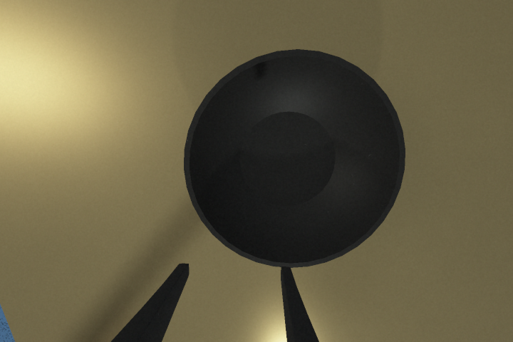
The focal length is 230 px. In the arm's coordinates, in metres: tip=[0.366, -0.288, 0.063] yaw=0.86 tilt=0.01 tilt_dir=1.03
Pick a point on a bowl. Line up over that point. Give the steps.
Bowl: pixel (294, 158)
Where the gripper would land: (241, 228)
Gap right in the picture ≈ 0.033 m
Gap up in the picture ≈ 0.042 m
Picture right, in the arm's axes = (cos(yaw), sin(yaw)) = (cos(0.86), sin(0.86)) = (0.652, 0.758)
Picture up, in the arm's axes = (-sin(yaw), cos(yaw)) = (-0.758, 0.652)
Move = gap right · picture right + gap up · picture up = 0.033 · (0.652, 0.758) + 0.042 · (-0.758, 0.652) = (-0.010, 0.052) m
Goal = tip + move = (0.366, -0.288) + (-0.010, 0.052) = (0.356, -0.236) m
Distance to move = √((-0.010)² + 0.052²) = 0.053 m
Lined up already (within 0.02 m)? 0.053 ≥ 0.02, so no
